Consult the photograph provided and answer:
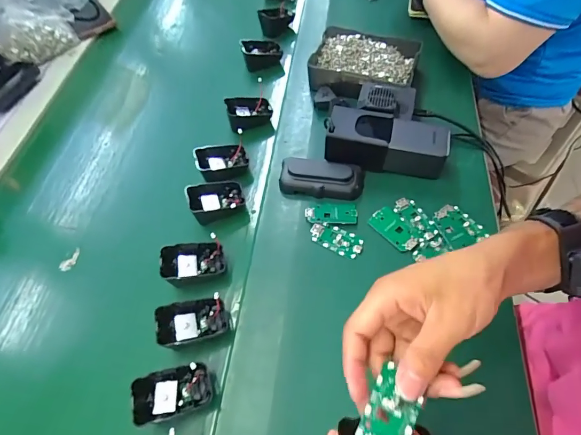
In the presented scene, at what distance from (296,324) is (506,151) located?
1.960 feet

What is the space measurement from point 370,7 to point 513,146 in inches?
16.11

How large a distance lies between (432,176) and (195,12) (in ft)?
2.017

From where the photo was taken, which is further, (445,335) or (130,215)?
(130,215)

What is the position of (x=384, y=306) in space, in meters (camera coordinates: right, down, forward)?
(0.065, 0.061, 0.254)

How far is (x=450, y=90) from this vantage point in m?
0.616

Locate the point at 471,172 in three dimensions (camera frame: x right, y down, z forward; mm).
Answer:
(247, -61, 493)

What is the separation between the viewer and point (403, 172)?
1.621ft

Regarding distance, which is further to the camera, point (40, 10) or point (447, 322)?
point (40, 10)

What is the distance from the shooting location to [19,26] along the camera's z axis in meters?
0.720

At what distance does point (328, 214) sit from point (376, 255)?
0.261 feet

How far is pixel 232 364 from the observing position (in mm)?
394

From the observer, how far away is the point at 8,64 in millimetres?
765

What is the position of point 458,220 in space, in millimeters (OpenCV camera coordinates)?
(208, 5, 450)

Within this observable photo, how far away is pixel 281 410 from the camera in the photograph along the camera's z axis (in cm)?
36.6

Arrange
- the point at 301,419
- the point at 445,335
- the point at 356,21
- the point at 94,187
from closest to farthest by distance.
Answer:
the point at 445,335
the point at 301,419
the point at 94,187
the point at 356,21

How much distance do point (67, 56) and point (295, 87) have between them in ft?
1.467

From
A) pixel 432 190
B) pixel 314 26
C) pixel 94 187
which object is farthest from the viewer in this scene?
pixel 314 26

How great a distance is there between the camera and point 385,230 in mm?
454

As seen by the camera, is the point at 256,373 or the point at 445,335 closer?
the point at 445,335

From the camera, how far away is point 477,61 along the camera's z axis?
555mm

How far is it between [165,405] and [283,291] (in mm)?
156

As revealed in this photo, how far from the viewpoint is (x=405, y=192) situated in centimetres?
48.4
